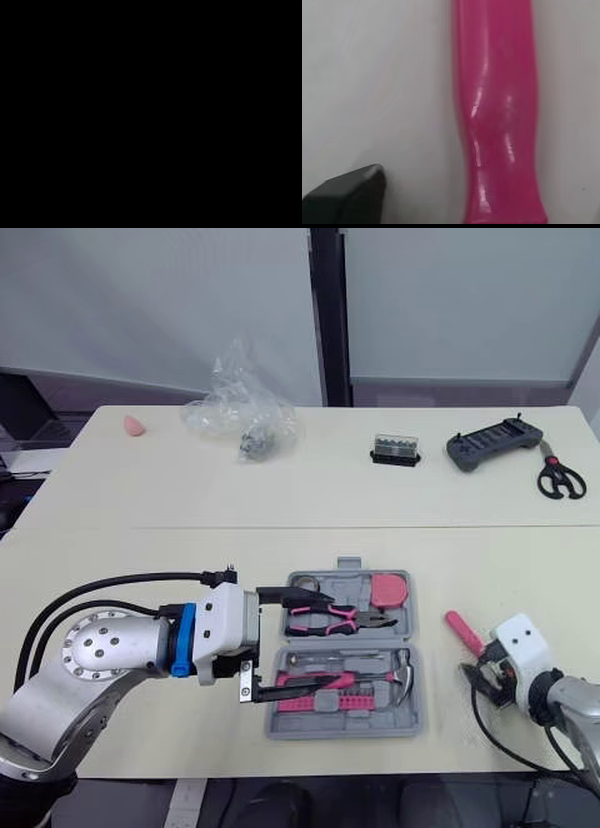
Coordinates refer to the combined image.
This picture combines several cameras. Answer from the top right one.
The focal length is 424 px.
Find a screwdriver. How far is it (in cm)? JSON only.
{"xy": [494, 53], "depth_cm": 9.6}
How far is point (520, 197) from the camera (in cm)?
9.1
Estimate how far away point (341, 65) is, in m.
0.114
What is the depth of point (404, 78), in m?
0.113
